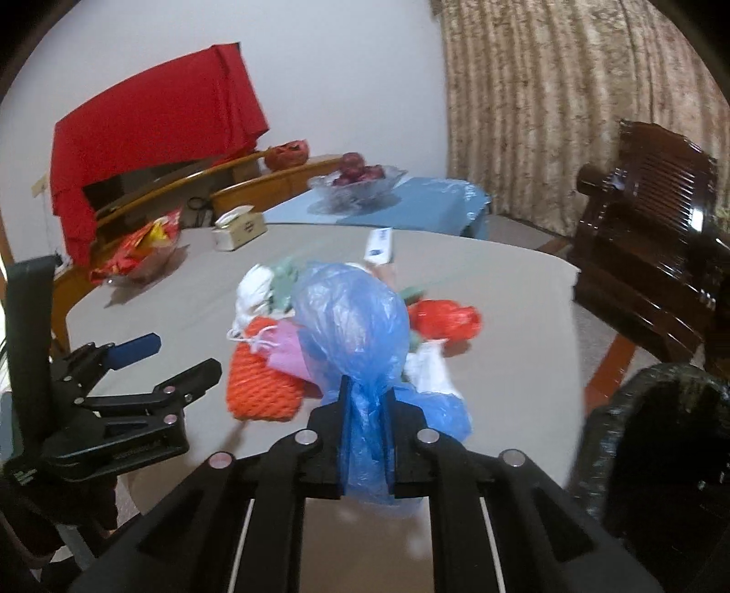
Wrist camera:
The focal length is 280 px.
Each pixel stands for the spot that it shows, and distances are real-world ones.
The spot at (214, 443) lies at a distance from the spot at (413, 318) of about 8.5 inches.
For the spot at (131, 333) versus the spot at (357, 432), closer to the camera is the spot at (357, 432).
The distance from the camera to the spot at (493, 155) is 73.5 inches.
Of the spot at (343, 457) and the spot at (295, 399), the shallower in depth is the spot at (343, 457).
The spot at (343, 457) and the spot at (295, 399) sit about 6.7 inches from each other.
The spot at (413, 318) is at a depth of 9.5 inches.
The estimated depth of the spot at (214, 443) from the camera is 8.3 inches.
The distance of the spot at (131, 333) from the spot at (357, 432) is about 19.5 inches.
